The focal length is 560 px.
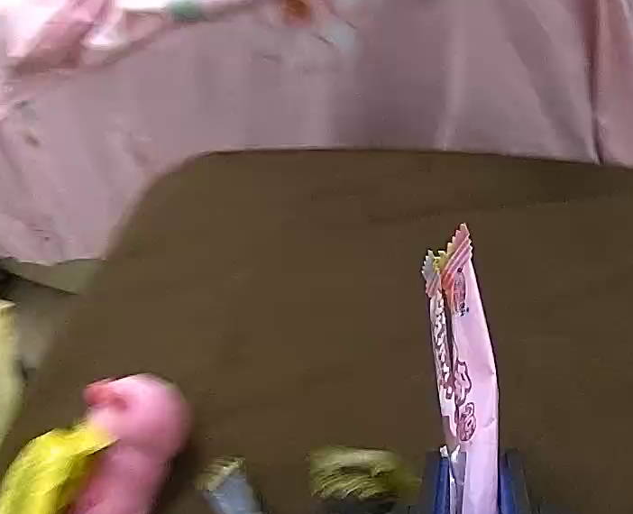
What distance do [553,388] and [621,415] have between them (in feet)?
0.083

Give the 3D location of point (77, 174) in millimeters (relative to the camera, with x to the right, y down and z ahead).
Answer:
(-352, -125, 753)

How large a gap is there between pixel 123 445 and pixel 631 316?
0.189 m

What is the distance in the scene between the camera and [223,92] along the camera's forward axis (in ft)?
1.521

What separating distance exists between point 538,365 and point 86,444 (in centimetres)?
16.4

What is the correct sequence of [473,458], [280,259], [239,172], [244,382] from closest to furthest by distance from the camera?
[473,458] < [244,382] < [280,259] < [239,172]

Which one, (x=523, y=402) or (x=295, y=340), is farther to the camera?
(x=295, y=340)

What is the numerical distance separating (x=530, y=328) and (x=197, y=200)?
214 millimetres

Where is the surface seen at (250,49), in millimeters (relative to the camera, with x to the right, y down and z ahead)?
(-58, -159, 412)

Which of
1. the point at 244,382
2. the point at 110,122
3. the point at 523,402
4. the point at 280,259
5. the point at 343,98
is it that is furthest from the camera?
the point at 110,122

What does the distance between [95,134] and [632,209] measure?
0.608 m

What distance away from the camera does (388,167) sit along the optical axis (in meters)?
0.286

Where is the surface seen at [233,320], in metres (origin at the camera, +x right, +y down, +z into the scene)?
(-0.037, 0.027, 0.245)

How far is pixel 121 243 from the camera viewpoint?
1.094 feet

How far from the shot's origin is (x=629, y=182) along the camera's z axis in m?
0.223

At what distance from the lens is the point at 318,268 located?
0.816 feet

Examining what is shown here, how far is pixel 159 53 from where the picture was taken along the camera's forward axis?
471 millimetres

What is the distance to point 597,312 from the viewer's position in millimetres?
183

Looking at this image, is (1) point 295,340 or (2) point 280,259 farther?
(2) point 280,259

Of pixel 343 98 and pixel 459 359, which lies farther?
pixel 343 98

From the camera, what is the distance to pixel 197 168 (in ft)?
1.190

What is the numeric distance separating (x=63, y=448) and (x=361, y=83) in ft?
0.967

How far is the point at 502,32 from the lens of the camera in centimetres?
29.7
